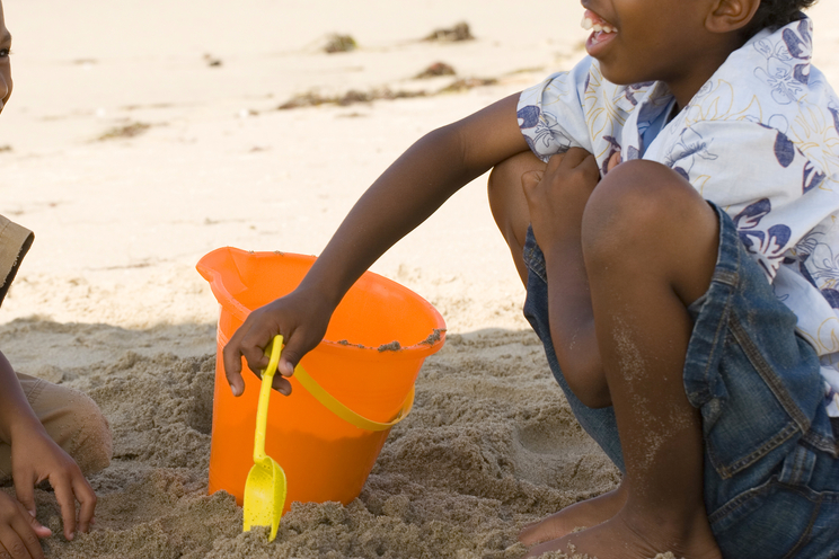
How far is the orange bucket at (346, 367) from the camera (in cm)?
316.8
